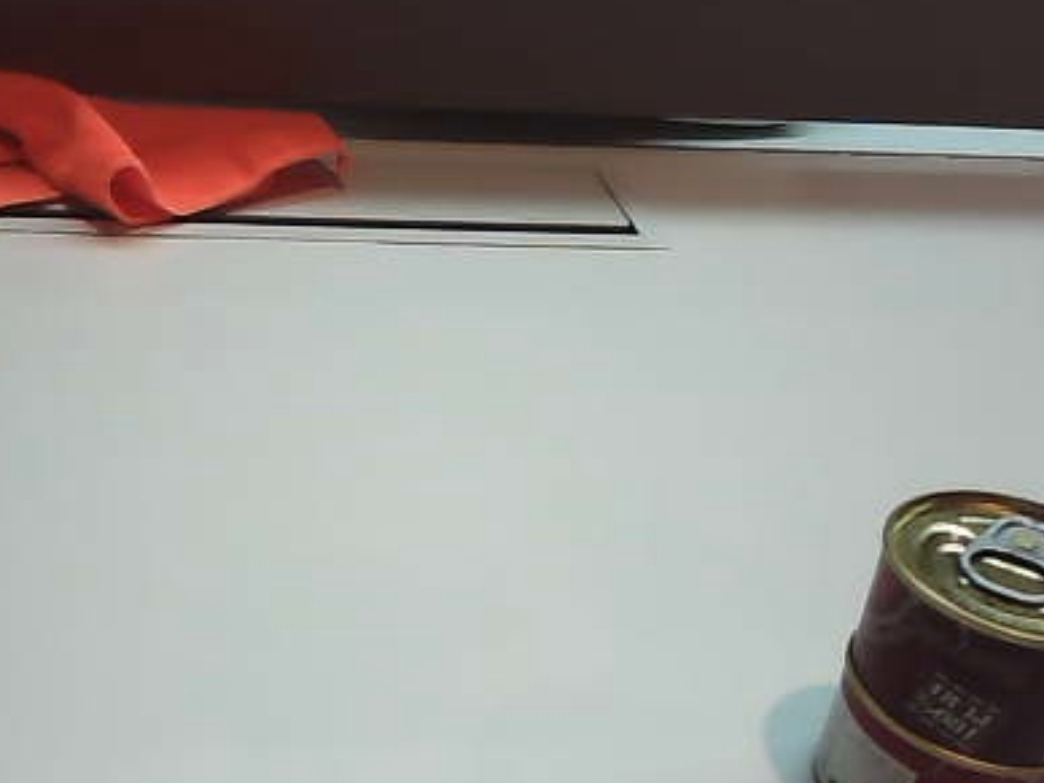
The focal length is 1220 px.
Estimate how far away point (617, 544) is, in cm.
38.3
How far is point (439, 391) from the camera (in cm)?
45.8
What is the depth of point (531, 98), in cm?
68.5
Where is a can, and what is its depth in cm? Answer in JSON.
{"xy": [1004, 612], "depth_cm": 24.8}
